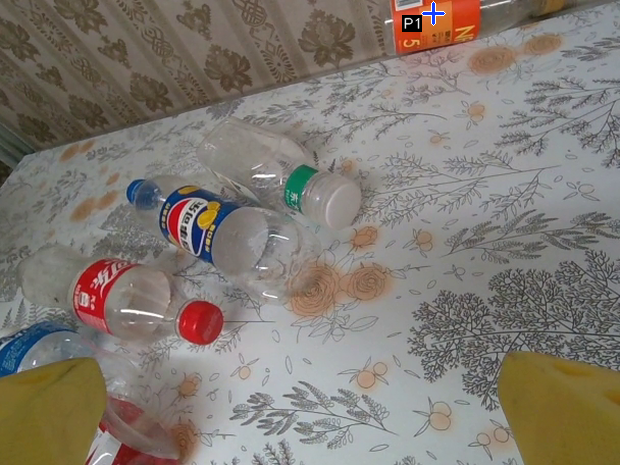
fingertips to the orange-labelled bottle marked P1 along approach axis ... 33.3 centimeters.
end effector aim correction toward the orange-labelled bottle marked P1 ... Right: 12.6 centimeters; up: 9.1 centimeters.
